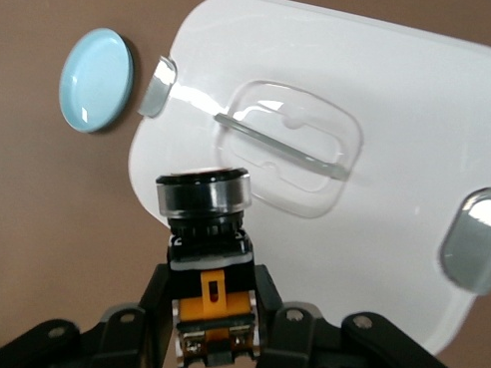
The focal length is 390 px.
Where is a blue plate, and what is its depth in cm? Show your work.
Location: (95, 85)
Endpoints: (80, 131), (113, 31)
Span in pixels = √((113 − 80)² + (131 − 31)²) = 105 px
True span ≈ 18.1 cm
Distance = focal length × true span ÷ span in pixels = 390 × 18.1 ÷ 105 = 67.2 cm
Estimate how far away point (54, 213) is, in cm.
69.6
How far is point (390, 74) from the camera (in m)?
0.281
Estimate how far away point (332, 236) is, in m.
0.287
